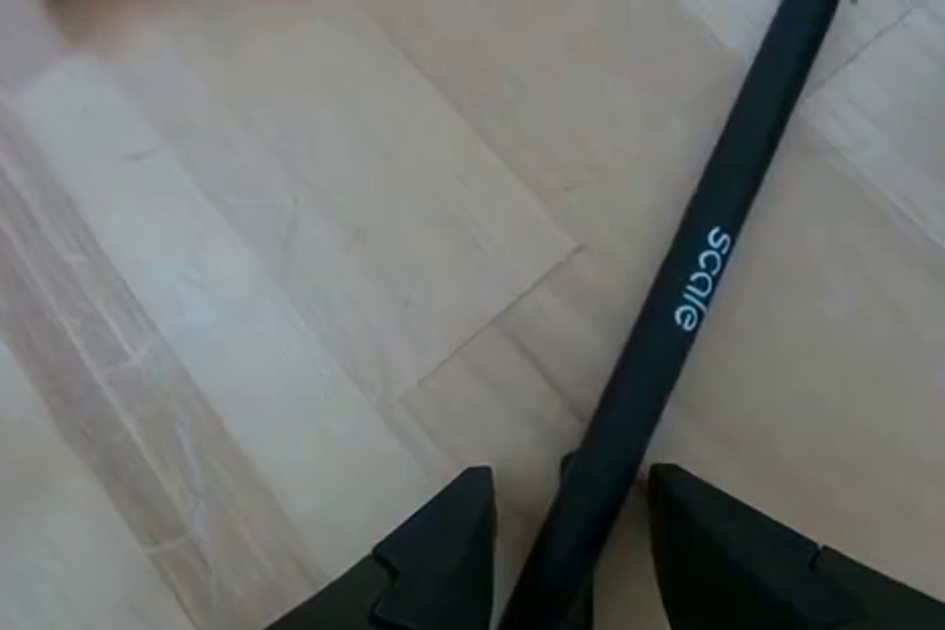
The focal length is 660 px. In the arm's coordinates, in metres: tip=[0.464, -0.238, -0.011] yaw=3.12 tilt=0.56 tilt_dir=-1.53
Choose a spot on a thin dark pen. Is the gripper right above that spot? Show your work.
Thin dark pen: pixel (694, 305)
Where the gripper would land: (565, 487)
Error right in the picture ≈ 0.018 m
Error up in the picture ≈ 0.025 m
Picture right, in the arm's axes = (cos(yaw), sin(yaw)) = (cos(3.12), sin(3.12)) = (-1.000, 0.022)
Picture up, in the arm's axes = (-sin(yaw), cos(yaw)) = (-0.022, -1.000)
Move = error right × picture right + error up × picture up = 0.018 × (-1.000, 0.022) + 0.025 × (-0.022, -1.000) = (-0.019, -0.025) m
Target = tip + move = (0.464, -0.238) + (-0.019, -0.025) = (0.445, -0.263) m
Distance to move = √((-0.019)² + (-0.025)²) = 0.031 m
Lined up (within 0.02 m)? 0.031 ≥ 0.02, so no
